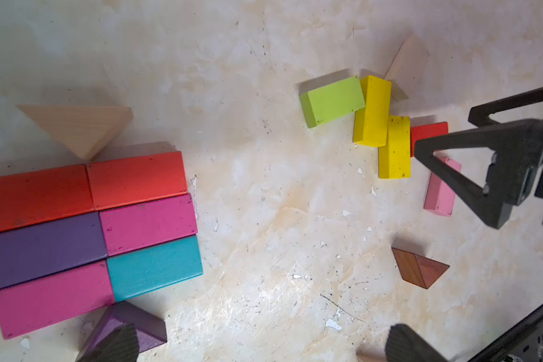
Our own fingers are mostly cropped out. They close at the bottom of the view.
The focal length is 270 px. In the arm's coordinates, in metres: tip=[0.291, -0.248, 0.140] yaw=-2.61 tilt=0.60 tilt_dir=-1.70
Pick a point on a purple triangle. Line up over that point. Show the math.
Purple triangle: at (145, 325)
Where the gripper would land: (200, 263)
Offset right in the image ~ -0.037 m
Offset up in the image ~ -0.034 m
Image right, in the arm's axes = (cos(yaw), sin(yaw)) = (cos(-2.61), sin(-2.61)) = (-0.862, -0.507)
Image up, in the arm's axes = (-sin(yaw), cos(yaw)) = (0.507, -0.862)
Move = offset right * image right + offset up * image up = -0.037 * (-0.862, -0.507) + (-0.034) * (0.507, -0.862) = (0.015, 0.048) m
Target = tip + move = (0.291, -0.248) + (0.015, 0.048) = (0.306, -0.200) m
Length of the move = sqrt(0.015**2 + 0.048**2) = 0.050 m
Lined up before the move (within 0.02 m)? 0.050 >= 0.02, so no
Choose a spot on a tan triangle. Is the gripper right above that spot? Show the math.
Tan triangle: at (80, 127)
Where the gripper would land: (200, 263)
Offset right in the image ~ -0.071 m
Offset up in the image ~ 0.085 m
Image right, in the arm's axes = (cos(yaw), sin(yaw)) = (cos(-2.61), sin(-2.61)) = (-0.862, -0.507)
Image up, in the arm's axes = (-sin(yaw), cos(yaw)) = (0.507, -0.862)
Move = offset right * image right + offset up * image up = -0.071 * (-0.862, -0.507) + 0.085 * (0.507, -0.862) = (0.104, -0.037) m
Target = tip + move = (0.291, -0.248) + (0.104, -0.037) = (0.395, -0.285) m
Length of the move = sqrt(0.104**2 + (-0.037)**2) = 0.110 m
Lined up (within 0.02 m)? 0.110 >= 0.02, so no
